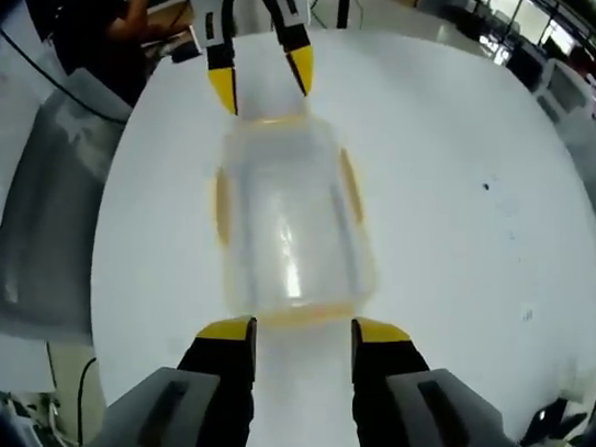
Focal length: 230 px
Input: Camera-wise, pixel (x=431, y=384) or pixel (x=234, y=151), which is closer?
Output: pixel (x=431, y=384)
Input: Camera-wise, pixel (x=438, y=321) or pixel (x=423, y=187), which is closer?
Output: pixel (x=438, y=321)
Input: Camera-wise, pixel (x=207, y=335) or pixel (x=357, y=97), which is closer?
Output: pixel (x=207, y=335)
